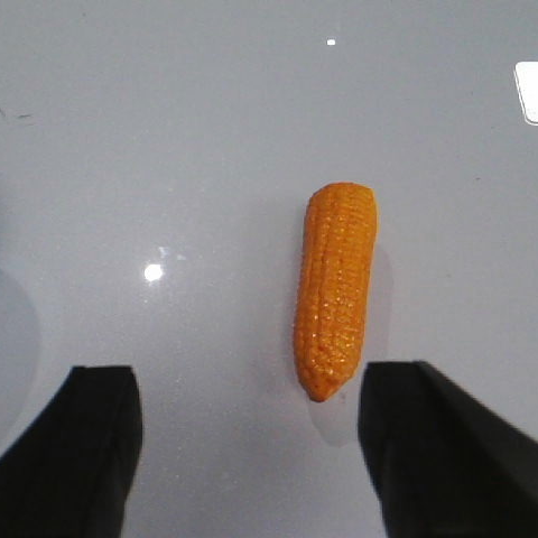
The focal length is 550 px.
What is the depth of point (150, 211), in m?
0.39
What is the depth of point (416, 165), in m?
0.40
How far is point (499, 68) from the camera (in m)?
0.45
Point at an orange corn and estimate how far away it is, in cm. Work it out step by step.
Location: (341, 218)
Edges: (323, 400), (344, 182)
Size in the image = √((344 - 323)² + (400 - 182)²) = 219 px
Physical size ≈ 13.2 cm
Depth = focal length × physical size / size in the image = 550 × 13.2 / 219 = 33.2 cm
